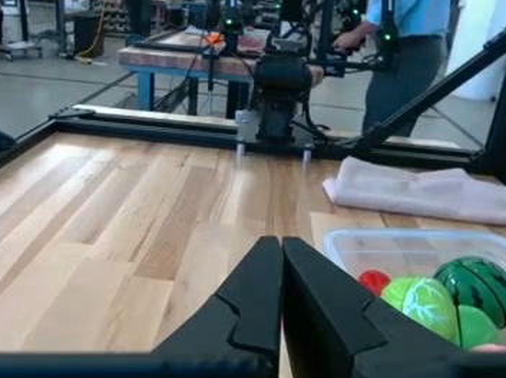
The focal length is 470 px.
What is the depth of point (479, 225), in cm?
58.6
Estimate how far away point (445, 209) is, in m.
0.595
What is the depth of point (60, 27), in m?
4.723
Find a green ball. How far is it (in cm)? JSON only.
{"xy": [416, 295], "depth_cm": 31.4}
